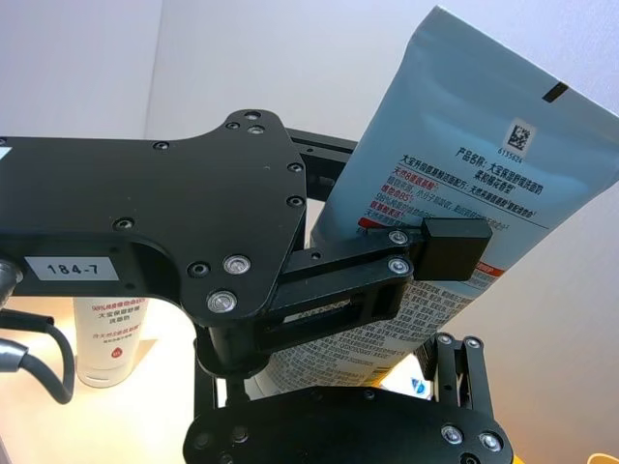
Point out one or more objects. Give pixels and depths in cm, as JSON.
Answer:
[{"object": "tube", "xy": [464, 163], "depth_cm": 10.3}]

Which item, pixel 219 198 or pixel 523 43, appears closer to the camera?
pixel 219 198

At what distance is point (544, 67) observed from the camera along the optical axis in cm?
31.1

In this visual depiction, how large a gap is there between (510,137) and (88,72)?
0.596 m

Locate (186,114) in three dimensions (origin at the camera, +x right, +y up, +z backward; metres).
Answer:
(-0.209, 0.197, -0.633)

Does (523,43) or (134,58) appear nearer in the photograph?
(523,43)

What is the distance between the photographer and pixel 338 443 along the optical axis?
0.107m

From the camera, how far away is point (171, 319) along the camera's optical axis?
42.7cm

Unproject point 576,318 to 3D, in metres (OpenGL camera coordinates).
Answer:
(0.229, -0.074, -0.324)

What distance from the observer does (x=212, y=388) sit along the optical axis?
12.8 cm

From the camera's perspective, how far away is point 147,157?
110 millimetres

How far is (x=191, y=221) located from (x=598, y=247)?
0.340 meters

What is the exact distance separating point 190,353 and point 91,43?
0.433m

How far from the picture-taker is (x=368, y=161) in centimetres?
9.8

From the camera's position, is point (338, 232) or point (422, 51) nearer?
point (422, 51)

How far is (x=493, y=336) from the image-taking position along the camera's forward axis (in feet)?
1.219

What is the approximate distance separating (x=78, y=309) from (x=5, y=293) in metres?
0.242

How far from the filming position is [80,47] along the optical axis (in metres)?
0.500
